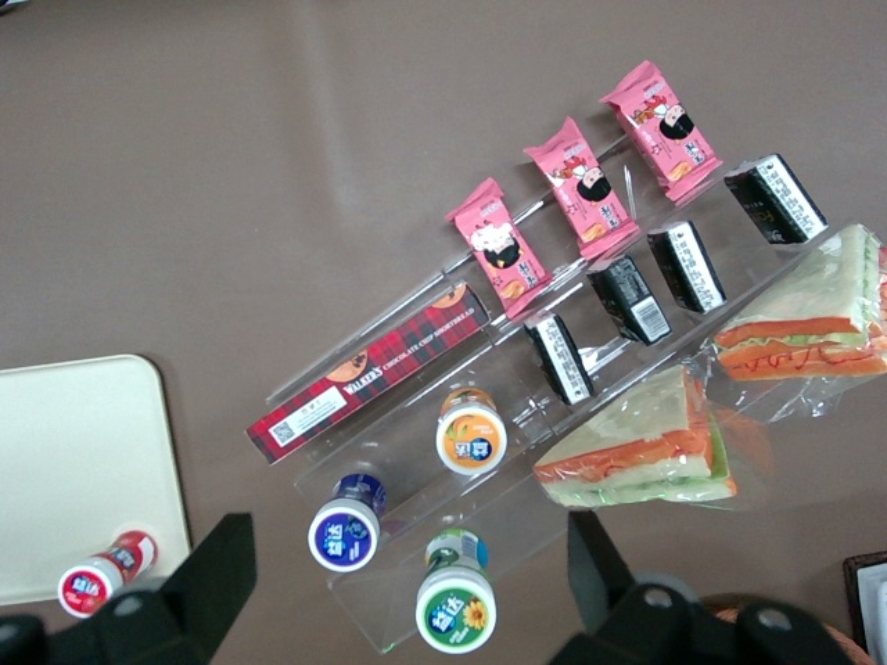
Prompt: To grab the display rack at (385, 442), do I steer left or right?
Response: Left

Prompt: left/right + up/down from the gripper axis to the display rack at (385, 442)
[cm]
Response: Left by 6 cm, then down by 11 cm

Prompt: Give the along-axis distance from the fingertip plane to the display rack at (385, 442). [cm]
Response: 37 cm

